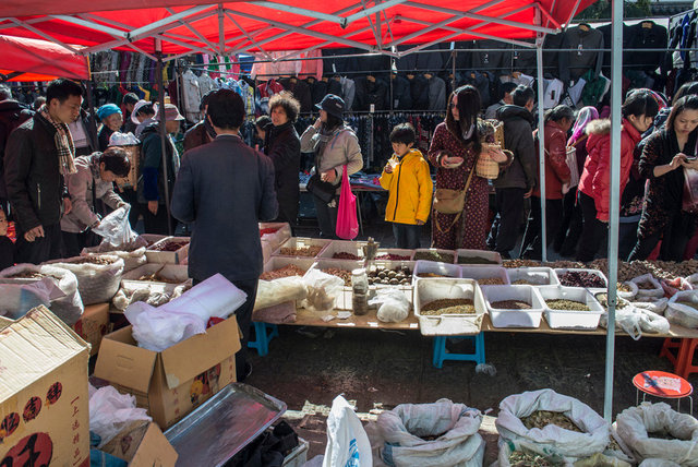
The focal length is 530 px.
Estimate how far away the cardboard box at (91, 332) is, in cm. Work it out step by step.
Edges: (108, 303), (91, 356)
Actual size: about 36.2 cm
Apparent size = sqrt((108 - 91)^2 + (356 - 303)^2) = 56 px
Depth = focal length * actual size / apparent size = 530 * 36.2 / 56 = 342.6 cm
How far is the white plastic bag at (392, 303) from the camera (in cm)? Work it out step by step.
Edges: (368, 304), (411, 304)
Actual size: about 28.5 cm
Apparent size = 411 - 368 = 43 px
Depth = focal length * actual size / apparent size = 530 * 28.5 / 43 = 351.3 cm
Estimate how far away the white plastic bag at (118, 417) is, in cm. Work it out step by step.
Edges: (89, 418), (151, 418)
Actual size: about 22.9 cm
Apparent size = 151 - 89 = 62 px
Depth = focal length * actual size / apparent size = 530 * 22.9 / 62 = 195.8 cm
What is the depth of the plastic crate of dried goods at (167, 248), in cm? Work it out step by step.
Edges: (146, 249), (188, 251)
Actual size: about 34.2 cm
Apparent size = sqrt((188 - 146)^2 + (251 - 249)^2) = 42 px
Depth = focal length * actual size / apparent size = 530 * 34.2 / 42 = 431.6 cm
